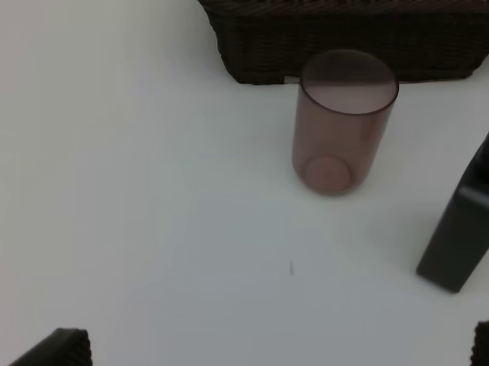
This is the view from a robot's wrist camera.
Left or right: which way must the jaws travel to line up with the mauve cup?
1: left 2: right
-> 2: right
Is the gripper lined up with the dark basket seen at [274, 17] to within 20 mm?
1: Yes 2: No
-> 2: No
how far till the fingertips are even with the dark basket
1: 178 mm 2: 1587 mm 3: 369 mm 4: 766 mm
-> 3: 369 mm
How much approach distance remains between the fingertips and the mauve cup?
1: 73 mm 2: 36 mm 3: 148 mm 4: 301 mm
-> 4: 301 mm
